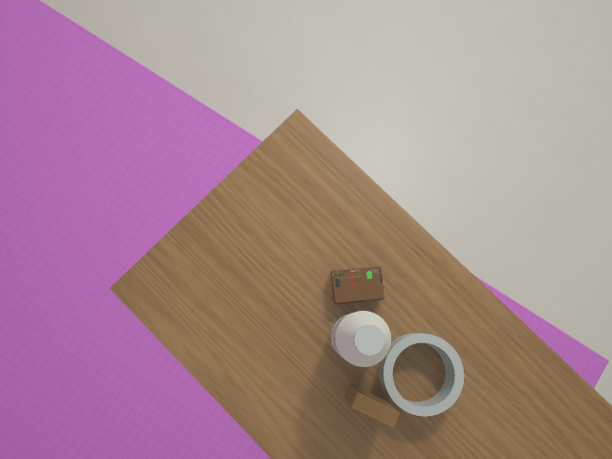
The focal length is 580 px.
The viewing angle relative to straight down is 10°.
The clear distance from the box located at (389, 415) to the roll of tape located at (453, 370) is 0.5 cm.
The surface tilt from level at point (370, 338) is 0°.
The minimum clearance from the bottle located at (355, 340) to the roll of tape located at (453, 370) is 1.3 cm.
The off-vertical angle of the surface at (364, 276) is 90°.
